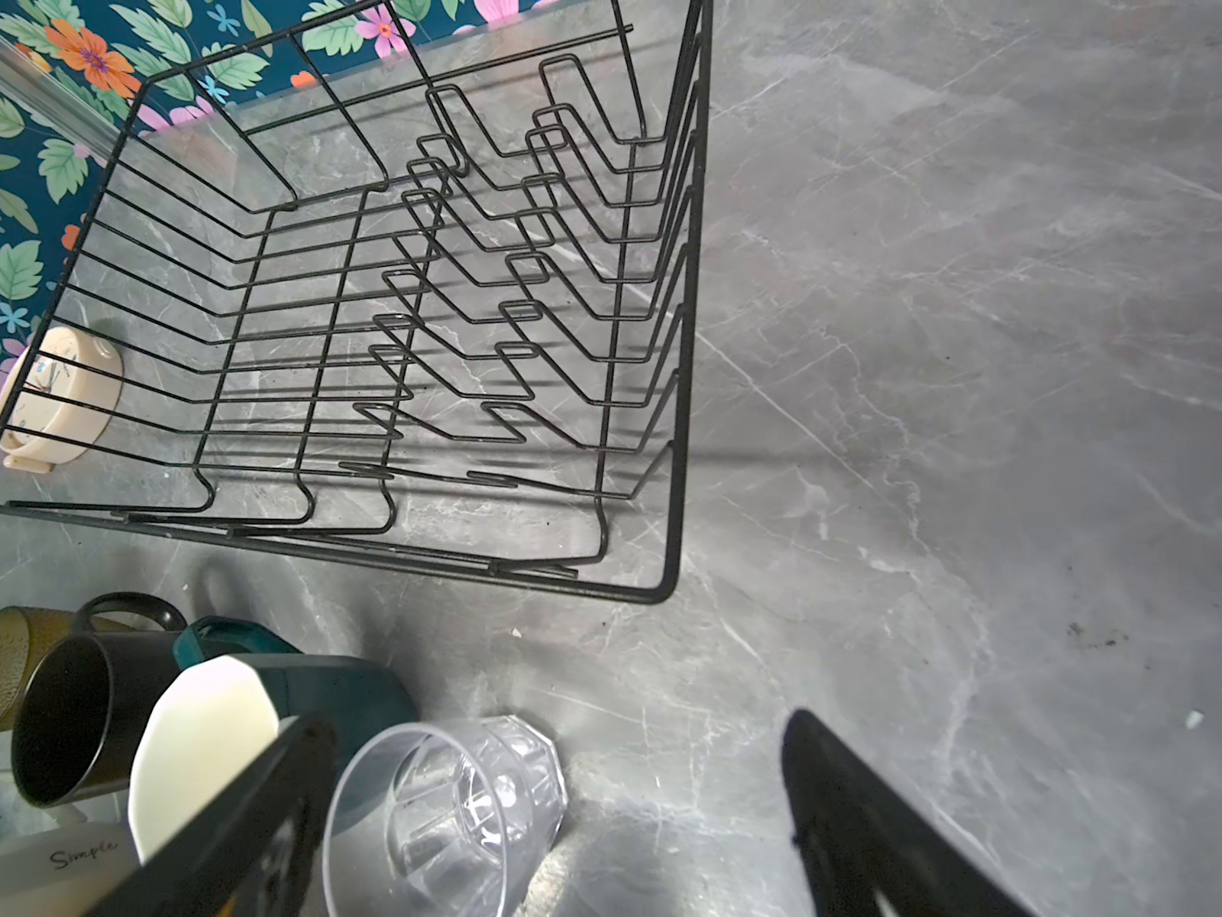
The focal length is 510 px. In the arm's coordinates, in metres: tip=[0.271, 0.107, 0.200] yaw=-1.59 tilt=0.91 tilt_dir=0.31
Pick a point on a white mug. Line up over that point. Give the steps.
White mug: pixel (46, 873)
Going straight down, the gripper lands at: (690, 684)
Error right in the image ≈ -0.350 m
Error up in the image ≈ -0.089 m
Image right, in the arm's axes = (cos(yaw), sin(yaw)) = (cos(-1.59), sin(-1.59)) = (-0.019, -1.000)
Image up, in the arm's axes = (-sin(yaw), cos(yaw)) = (1.000, -0.019)
Move = error right × image right + error up × image up = -0.350 × (-0.019, -1.000) + (-0.089) × (1.000, -0.019) = (-0.082, 0.352) m
Target = tip + move = (0.271, 0.107) + (-0.082, 0.352) = (0.189, 0.459) m
Distance to move = √((-0.082)² + 0.352²) = 0.361 m
Lined up to begin with (within 0.02 m)? 0.361 ≥ 0.02, so no
